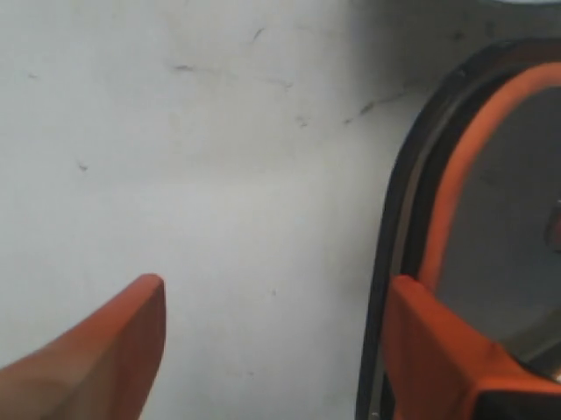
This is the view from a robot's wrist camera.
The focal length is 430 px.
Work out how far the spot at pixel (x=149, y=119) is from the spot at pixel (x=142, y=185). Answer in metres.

0.030 metres

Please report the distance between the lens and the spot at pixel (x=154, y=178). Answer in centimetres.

19.5 centimetres

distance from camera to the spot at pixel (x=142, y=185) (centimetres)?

19.5 centimetres

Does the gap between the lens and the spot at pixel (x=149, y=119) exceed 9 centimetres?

Yes

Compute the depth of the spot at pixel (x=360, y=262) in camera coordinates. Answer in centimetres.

22.8 centimetres

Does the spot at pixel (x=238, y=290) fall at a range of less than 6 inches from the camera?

No

